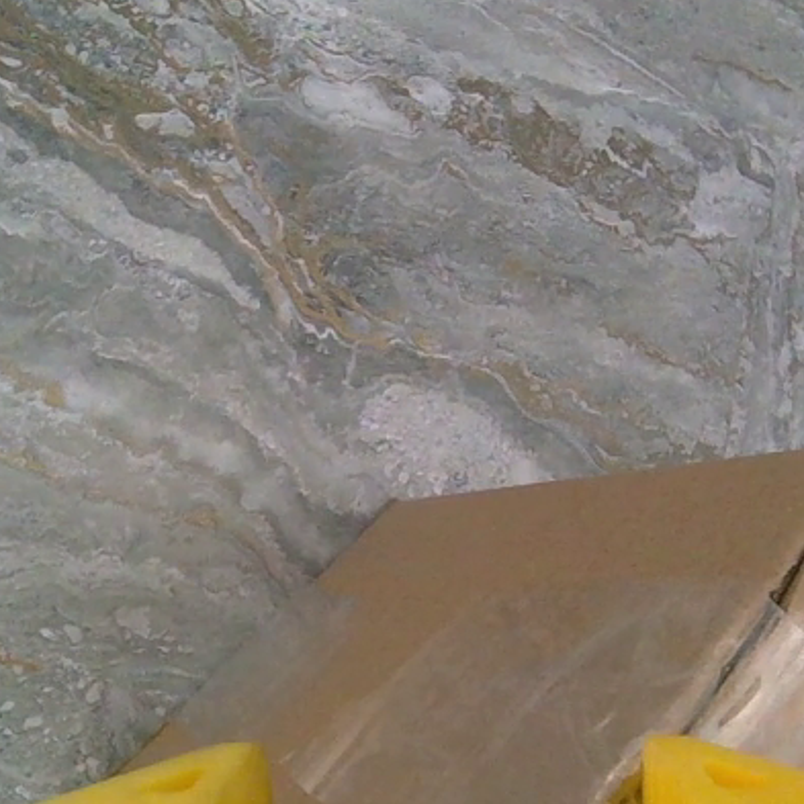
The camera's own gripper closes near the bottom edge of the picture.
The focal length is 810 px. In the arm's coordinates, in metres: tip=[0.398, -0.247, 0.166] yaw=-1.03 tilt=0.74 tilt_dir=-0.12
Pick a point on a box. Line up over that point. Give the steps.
Box: pixel (739, 561)
Where the gripper would land: (182, 662)
Error right in the image ~ 0.042 m
Error up in the image ~ 0.026 m
Image right, in the arm's axes = (cos(yaw), sin(yaw)) = (cos(-1.03), sin(-1.03)) = (0.515, -0.857)
Image up, in the arm's axes = (-sin(yaw), cos(yaw)) = (0.857, 0.515)
Move = error right * image right + error up * image up = 0.042 * (0.515, -0.857) + 0.026 * (0.857, 0.515) = (0.044, -0.023) m
New position = tip + move = (0.398, -0.247) + (0.044, -0.023) = (0.442, -0.270) m
Length of the move = sqrt(0.044**2 + (-0.023)**2) = 0.050 m
Lined up before the move (within 0.02 m)? 0.050 >= 0.02, so no
